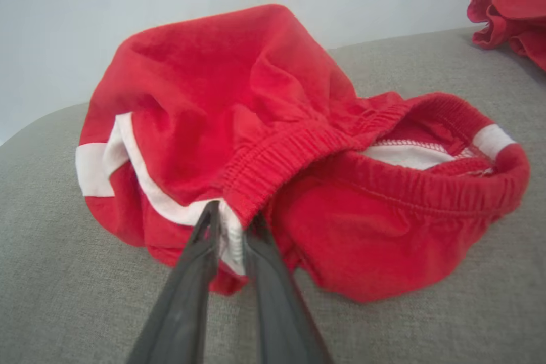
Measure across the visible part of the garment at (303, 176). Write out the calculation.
Actual span ≈ 19.1 cm
Edges: (105, 73), (461, 259)
Span in the image = √((461 − 105)² + (259 − 73)²) = 402 px
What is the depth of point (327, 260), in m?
0.103
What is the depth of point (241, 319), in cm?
11.5
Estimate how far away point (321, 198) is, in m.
0.111
